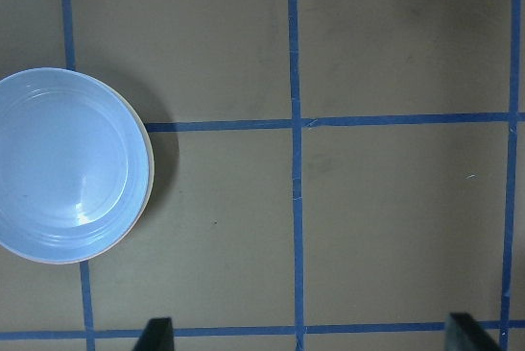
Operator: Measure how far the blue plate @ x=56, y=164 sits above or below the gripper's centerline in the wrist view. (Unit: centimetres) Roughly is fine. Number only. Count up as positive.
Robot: +2
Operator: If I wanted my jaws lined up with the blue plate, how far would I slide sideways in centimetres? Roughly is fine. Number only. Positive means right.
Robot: -25
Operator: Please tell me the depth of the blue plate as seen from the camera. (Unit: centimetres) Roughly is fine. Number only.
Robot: 50
